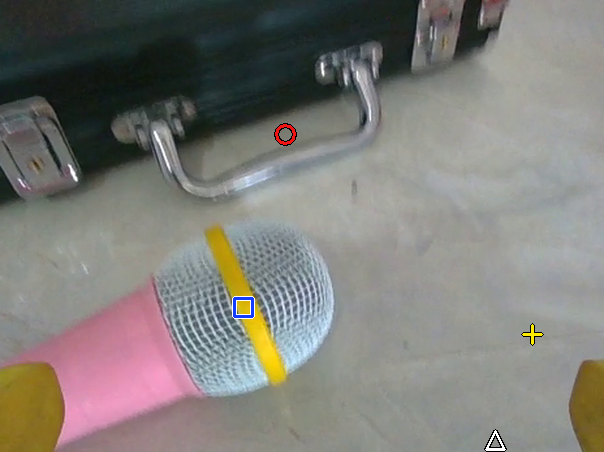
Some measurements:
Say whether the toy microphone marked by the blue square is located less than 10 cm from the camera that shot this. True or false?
False.
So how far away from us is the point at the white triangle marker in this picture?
15.9 cm.
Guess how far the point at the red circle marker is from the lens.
24.9 cm.
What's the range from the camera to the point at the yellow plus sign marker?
18.0 cm.
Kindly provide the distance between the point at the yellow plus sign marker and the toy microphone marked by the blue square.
10.8 cm.
